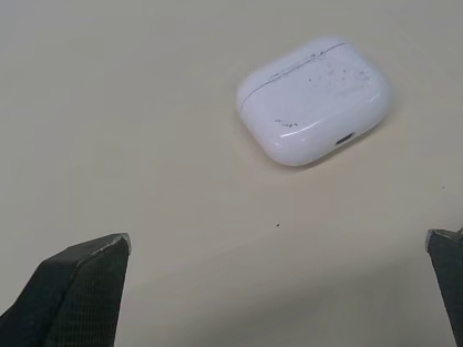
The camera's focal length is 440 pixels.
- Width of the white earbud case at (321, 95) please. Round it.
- Around 5 cm across.
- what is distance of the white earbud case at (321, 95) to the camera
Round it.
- About 16 cm.
